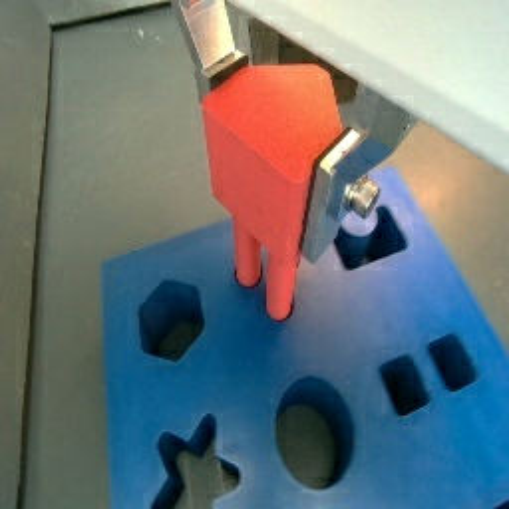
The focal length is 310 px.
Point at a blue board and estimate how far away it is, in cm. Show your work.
Pixel: (408, 376)
Opposite edges: (106, 339), (496, 339)
Span in the image = 496 − 106 = 390 px
Physical span ≈ 23.7 cm
Distance = focal length × physical span / span in the image = 310 × 23.7 / 390 = 18.8 cm
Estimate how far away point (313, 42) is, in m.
0.079
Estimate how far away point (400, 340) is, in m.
0.186
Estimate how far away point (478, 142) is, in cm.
6.3
